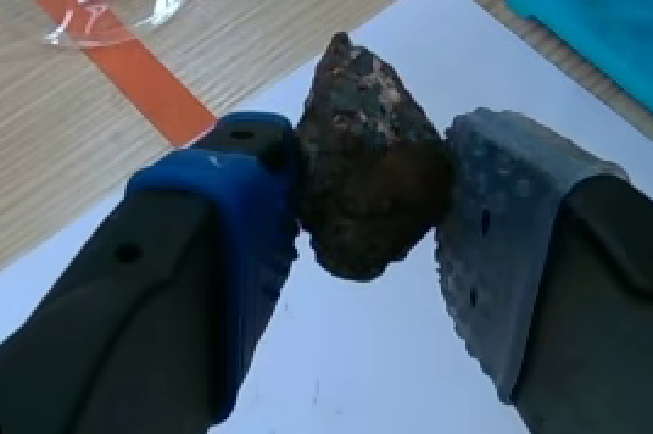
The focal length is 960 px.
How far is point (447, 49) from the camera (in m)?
0.378
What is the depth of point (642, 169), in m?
0.350
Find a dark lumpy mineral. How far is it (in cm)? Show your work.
Position in the image: (376, 159)
Endpoints: (303, 157), (447, 157)
Apparent span = 447 - 303 = 144 px
Real span: about 2.1 cm
Distance = focal length * real span / apparent span = 960 * 2.1 / 144 = 14.0 cm
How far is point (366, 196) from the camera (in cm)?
13.7
